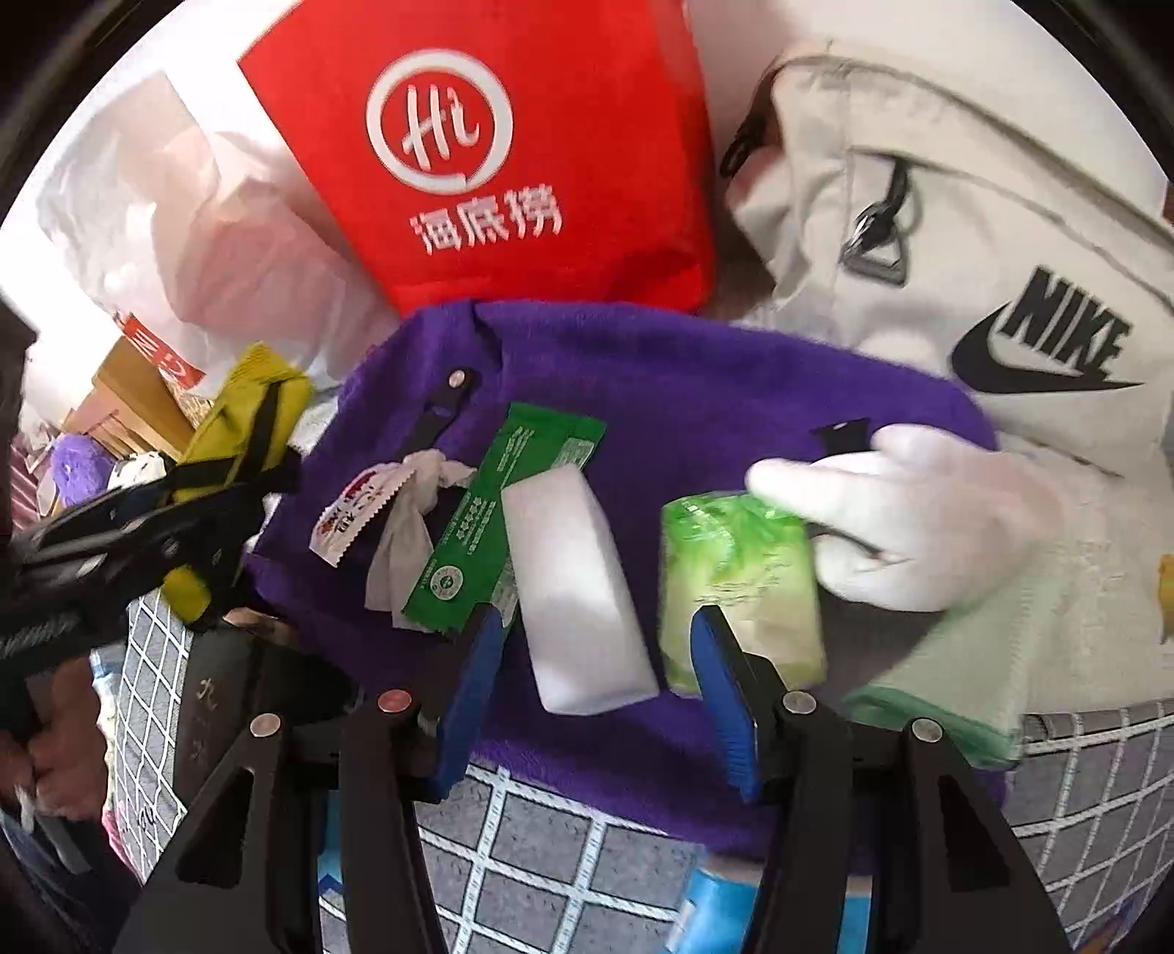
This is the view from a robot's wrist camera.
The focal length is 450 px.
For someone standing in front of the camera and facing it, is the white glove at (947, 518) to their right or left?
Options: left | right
left
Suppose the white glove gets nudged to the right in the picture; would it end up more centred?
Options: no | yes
no
